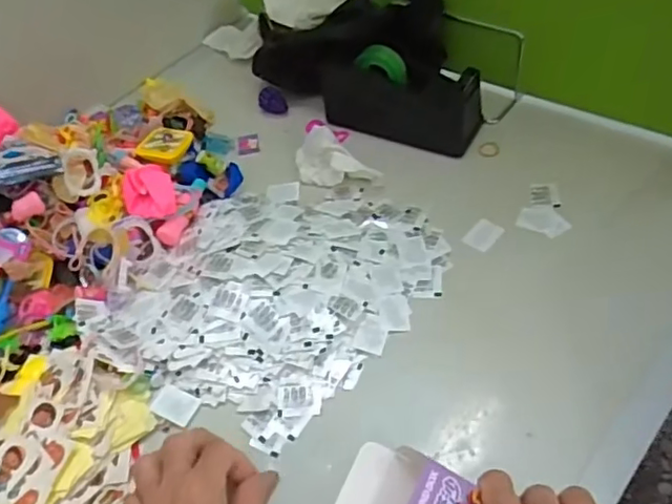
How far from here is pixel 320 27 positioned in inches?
24.45

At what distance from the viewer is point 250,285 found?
1.600ft

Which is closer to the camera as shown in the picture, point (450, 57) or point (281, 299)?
point (281, 299)

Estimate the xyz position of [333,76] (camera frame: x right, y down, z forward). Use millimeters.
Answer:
(-3, -178, 630)

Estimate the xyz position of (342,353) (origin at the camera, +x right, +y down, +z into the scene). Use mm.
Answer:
(5, 76, 470)

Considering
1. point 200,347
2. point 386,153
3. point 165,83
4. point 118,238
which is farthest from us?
point 165,83

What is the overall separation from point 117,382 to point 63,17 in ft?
1.65

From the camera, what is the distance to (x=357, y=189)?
1.916 feet

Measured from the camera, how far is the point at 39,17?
2.395ft

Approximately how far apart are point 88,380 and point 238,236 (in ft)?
0.53

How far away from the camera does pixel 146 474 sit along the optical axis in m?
0.39

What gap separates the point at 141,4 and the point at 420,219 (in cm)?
48.9

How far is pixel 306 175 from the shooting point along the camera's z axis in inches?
23.33

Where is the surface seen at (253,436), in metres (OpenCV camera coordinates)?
(-0.059, 0.131, 0.440)

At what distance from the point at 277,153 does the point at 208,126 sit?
0.09 m

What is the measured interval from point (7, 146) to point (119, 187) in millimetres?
117

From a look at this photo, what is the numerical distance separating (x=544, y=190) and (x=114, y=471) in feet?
1.37

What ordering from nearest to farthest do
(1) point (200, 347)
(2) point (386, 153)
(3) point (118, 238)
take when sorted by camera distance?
(1) point (200, 347) → (3) point (118, 238) → (2) point (386, 153)

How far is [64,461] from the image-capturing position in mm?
422

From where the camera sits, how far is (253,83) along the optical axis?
2.333 ft

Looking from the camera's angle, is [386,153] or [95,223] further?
[386,153]

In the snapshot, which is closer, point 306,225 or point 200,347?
point 200,347

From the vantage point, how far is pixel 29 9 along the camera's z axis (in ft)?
2.36
